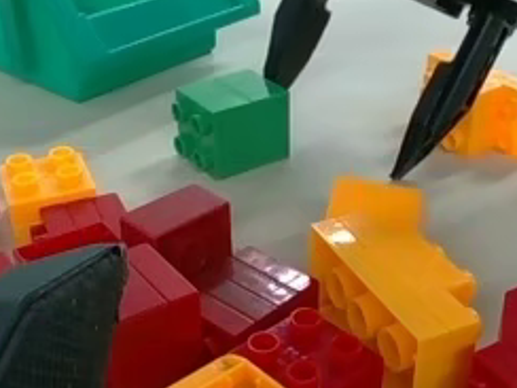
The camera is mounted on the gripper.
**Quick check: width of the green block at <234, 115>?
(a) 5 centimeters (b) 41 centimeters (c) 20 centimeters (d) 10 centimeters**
a

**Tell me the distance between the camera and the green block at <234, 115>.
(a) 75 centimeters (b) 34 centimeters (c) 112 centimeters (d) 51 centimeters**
b

